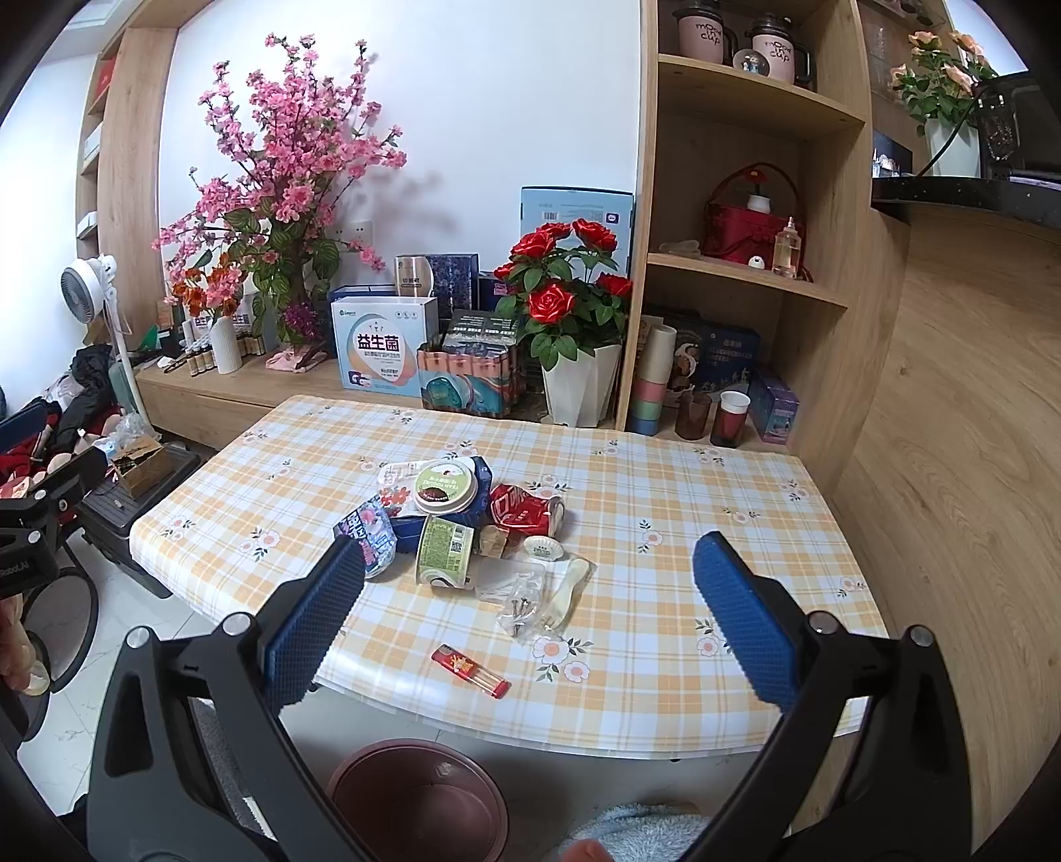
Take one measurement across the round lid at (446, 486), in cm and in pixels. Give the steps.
Real size ~ 8.7 cm
Edge pixels: (413, 490), (477, 483)
Apparent size = sqrt((477 - 413)**2 + (490 - 483)**2) = 64 px
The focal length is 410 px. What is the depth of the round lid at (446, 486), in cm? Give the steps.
Distance = focal length * real size / apparent size = 410 * 8.7 / 64 = 55.7 cm
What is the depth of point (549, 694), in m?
0.348
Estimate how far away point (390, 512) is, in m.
0.547
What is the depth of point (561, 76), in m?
0.769
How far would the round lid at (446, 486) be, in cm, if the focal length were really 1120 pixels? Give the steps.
Distance = focal length * real size / apparent size = 1120 * 8.7 / 64 = 152.2 cm
